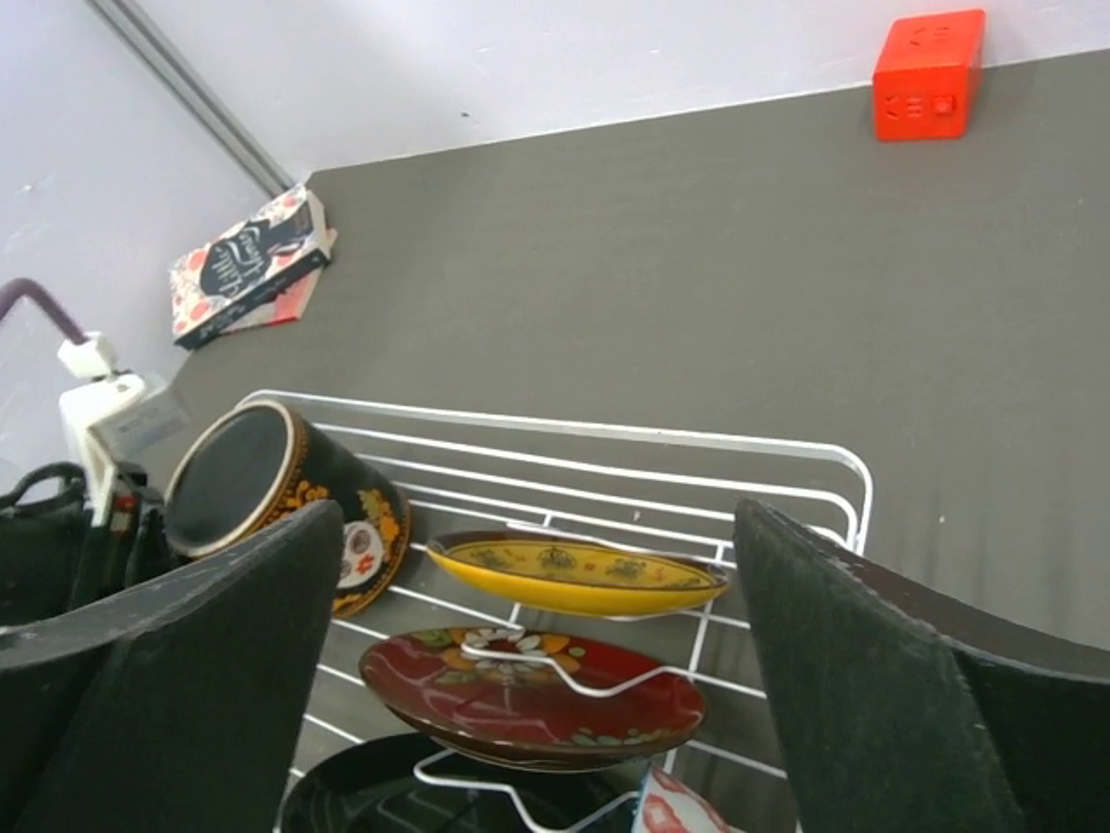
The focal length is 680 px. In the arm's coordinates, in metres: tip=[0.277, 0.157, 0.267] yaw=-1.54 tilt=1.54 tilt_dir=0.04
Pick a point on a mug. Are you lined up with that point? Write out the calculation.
Mug: pixel (261, 464)
Going straight down, the gripper lands at: (749, 752)
Error right in the picture: about -0.223 m
Error up in the picture: about 0.144 m
Picture right, in the arm's axes = (cos(yaw), sin(yaw)) = (cos(-1.54), sin(-1.54)) = (0.031, -1.000)
Picture up, in the arm's axes = (-sin(yaw), cos(yaw)) = (1.000, 0.031)
Move = error right * picture right + error up * picture up = -0.223 * (0.031, -1.000) + 0.144 * (1.000, 0.031) = (0.137, 0.227) m
New position = tip + move = (0.277, 0.157) + (0.137, 0.227) = (0.414, 0.384) m
Length of the move = sqrt(0.137^2 + 0.227^2) = 0.265 m
Lined up (within 0.02 m)? 0.265 >= 0.02, so no
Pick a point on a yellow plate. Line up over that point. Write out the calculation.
Yellow plate: pixel (661, 577)
Going straight down, the gripper lands at: (749, 752)
Error right in the picture: about -0.014 m
Error up in the picture: about 0.060 m
Picture right, in the arm's axes = (cos(yaw), sin(yaw)) = (cos(-1.54), sin(-1.54)) = (0.031, -1.000)
Picture up, in the arm's axes = (-sin(yaw), cos(yaw)) = (1.000, 0.031)
Move = error right * picture right + error up * picture up = -0.014 * (0.031, -1.000) + 0.060 * (1.000, 0.031) = (0.060, 0.016) m
New position = tip + move = (0.277, 0.157) + (0.060, 0.016) = (0.337, 0.173) m
Length of the move = sqrt(0.060^2 + 0.016^2) = 0.062 m
Lined up before the move (within 0.02 m)? 0.062 >= 0.02, so no
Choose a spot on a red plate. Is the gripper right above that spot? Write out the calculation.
Red plate: pixel (503, 712)
Going straight down, the gripper lands at: (749, 752)
Error right in the picture: about -0.075 m
Error up in the picture: about -0.001 m
Picture right, in the arm's axes = (cos(yaw), sin(yaw)) = (cos(-1.54), sin(-1.54)) = (0.031, -1.000)
Picture up, in the arm's axes = (-sin(yaw), cos(yaw)) = (1.000, 0.031)
Move = error right * picture right + error up * picture up = -0.075 * (0.031, -1.000) + (-0.001) * (1.000, 0.031) = (-0.003, 0.075) m
New position = tip + move = (0.277, 0.157) + (-0.003, 0.075) = (0.274, 0.232) m
Length of the move = sqrt((-0.003)^2 + 0.075^2) = 0.075 m
Lined up (within 0.02 m)? 0.075 >= 0.02, so no
